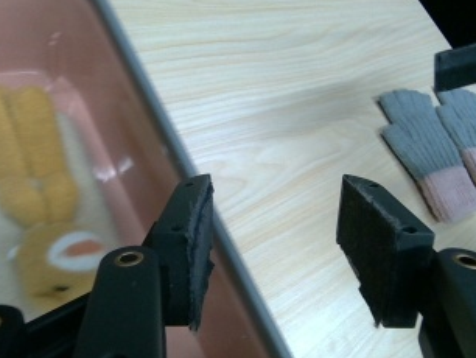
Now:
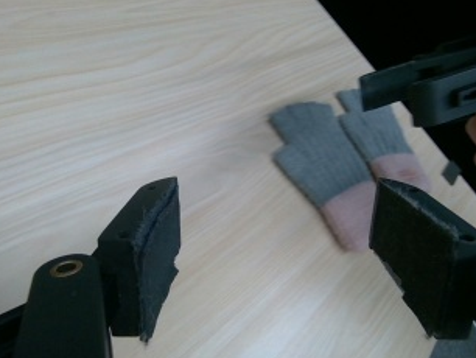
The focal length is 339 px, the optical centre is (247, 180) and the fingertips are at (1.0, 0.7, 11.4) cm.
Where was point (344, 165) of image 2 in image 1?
[440, 149]
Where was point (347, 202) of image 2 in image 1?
[443, 180]
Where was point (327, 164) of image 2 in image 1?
[426, 145]
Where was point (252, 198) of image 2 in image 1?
[363, 162]
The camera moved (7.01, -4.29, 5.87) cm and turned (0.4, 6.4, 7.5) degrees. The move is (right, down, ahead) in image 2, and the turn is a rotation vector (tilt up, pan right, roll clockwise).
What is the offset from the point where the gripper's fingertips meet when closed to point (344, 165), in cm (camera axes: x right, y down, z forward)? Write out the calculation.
In image 1: (440, 149)
Lens distortion: small
With the camera's turn undone = (440, 149) rotated by (-0.4, -6.4, -7.5) degrees = (388, 132)
Shift in x = 388 - 344 = 44 px
Pixels from centre = 388 - 247 = 141 px
Depth = (focal length × move right - pixels from centre × move ahead) / shift = (339 × 7.01 - 141 × 5.87) / 44 = (2376.39 - 827.67) / 44 = 1548.72 / 44 = 35.2 cm
Right of the camera = (x - centre x) × depth / focal length = (344 - 247) × 35.2 / 339 = 10.1 cm
Down from the camera = (y - centre y) × depth / focal length = (165 - 180) × 35.2 / 339 = -1.6 cm
From the fingertips = (right, down, depth) - fingertips = (10.1, -1.6, 35.2) - (1.0, 0.7, 11.4) = (9.1, -2.3, 23.8) cm
Between the fingers? no
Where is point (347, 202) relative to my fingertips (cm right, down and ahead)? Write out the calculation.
In image 1: (443, 180)
Lens distortion: small
With the camera's turn undone = (443, 180) rotated by (-0.4, -6.4, -7.5) degrees = (394, 161)
Shift in x = 394 - 347 = 47 px
Pixels from centre = 394 - 247 = 147 px
Depth = (focal length × move right - pixels from centre × move ahead) / shift = (339 × 7.01 - 147 × 5.87) / 47 = (2376.39 - 862.89) / 47 = 1513.5 / 47 = 32.2 cm
Right of the camera = (x - centre x) × depth / focal length = (347 - 247) × 32.2 / 339 = 9.5 cm
Down from the camera = (y - centre y) × depth / focal length = (202 - 180) × 32.2 / 339 = 2.1 cm
From the fingertips = (right, down, depth) - fingertips = (9.5, 2.1, 32.2) - (1.0, 0.7, 11.4) = (8.5, 1.4, 20.8) cm
Between the fingers? no
